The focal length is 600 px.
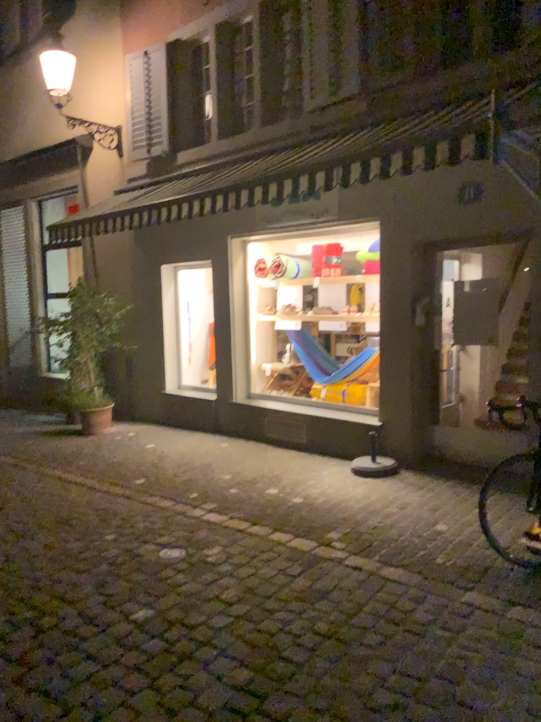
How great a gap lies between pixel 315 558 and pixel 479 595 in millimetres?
1014

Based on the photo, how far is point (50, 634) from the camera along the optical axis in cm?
303

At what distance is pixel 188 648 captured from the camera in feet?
9.44

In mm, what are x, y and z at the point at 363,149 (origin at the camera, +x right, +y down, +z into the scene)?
(708, -1530, 4504)

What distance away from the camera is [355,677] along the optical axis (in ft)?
8.62

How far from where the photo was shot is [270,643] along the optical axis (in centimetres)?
291

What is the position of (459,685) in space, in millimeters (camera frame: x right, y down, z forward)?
(812, 1418, 2559)

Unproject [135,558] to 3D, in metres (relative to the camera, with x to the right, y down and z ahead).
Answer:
(-0.88, 1.35, 3.94)

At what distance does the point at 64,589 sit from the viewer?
11.5 feet

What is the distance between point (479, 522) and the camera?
362 centimetres

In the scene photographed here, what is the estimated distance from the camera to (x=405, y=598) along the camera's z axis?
131 inches

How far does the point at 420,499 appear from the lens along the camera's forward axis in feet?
15.6

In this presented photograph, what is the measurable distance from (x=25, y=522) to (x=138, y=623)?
193cm

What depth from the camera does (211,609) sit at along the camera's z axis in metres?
3.25
